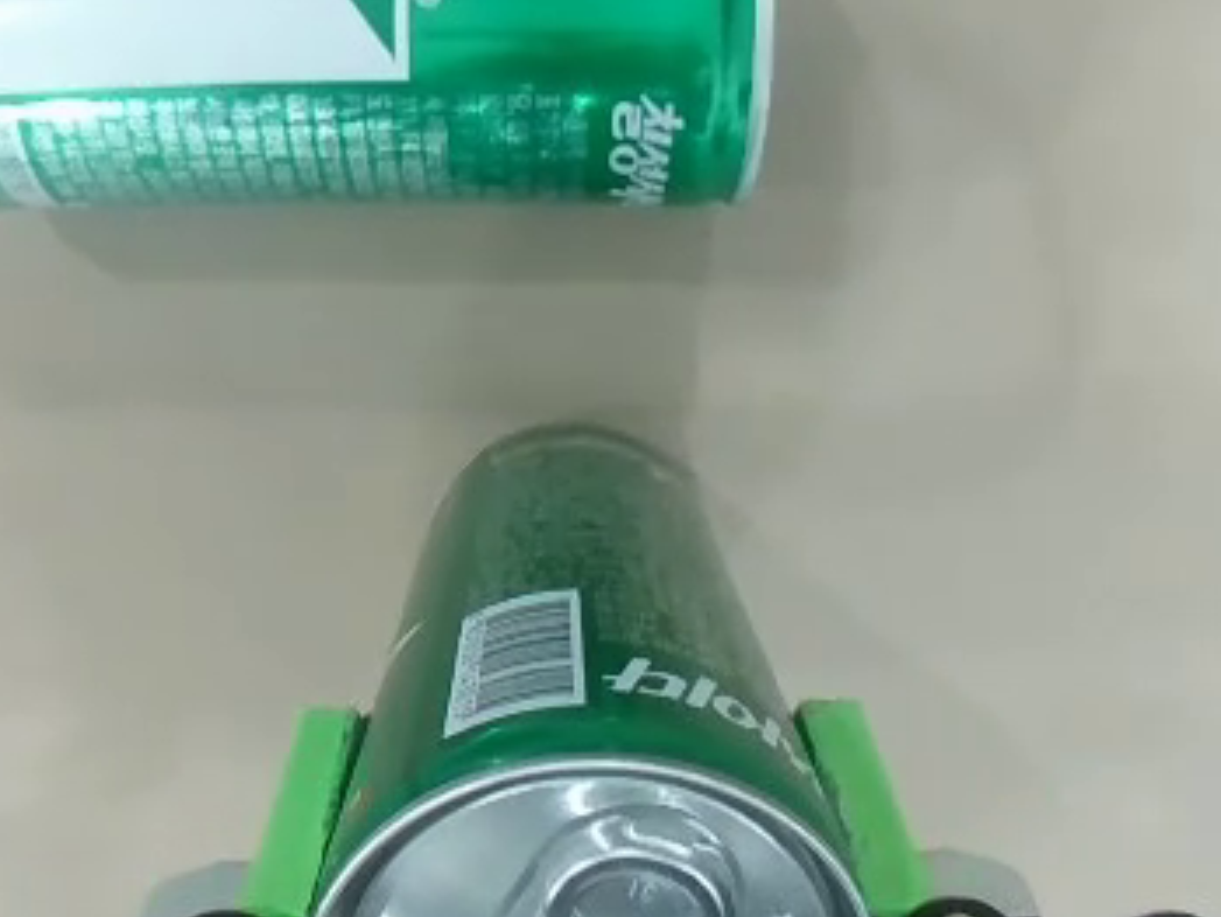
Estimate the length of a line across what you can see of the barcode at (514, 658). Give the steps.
Actual span ≈ 1.3 cm
Edge pixels: (452, 674), (581, 642)
Apparent span = sqrt((581 - 452)^2 + (674 - 642)^2) = 133 px
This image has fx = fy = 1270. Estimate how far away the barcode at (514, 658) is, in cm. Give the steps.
Depth = focal length * actual span / apparent span = 1270 * 1.3 / 133 = 12.4 cm
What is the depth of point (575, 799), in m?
0.102
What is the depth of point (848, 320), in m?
0.218
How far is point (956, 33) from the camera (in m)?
0.206
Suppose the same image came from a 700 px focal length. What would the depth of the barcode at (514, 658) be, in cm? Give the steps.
Depth = focal length * actual span / apparent span = 700 * 1.3 / 133 = 6.8 cm
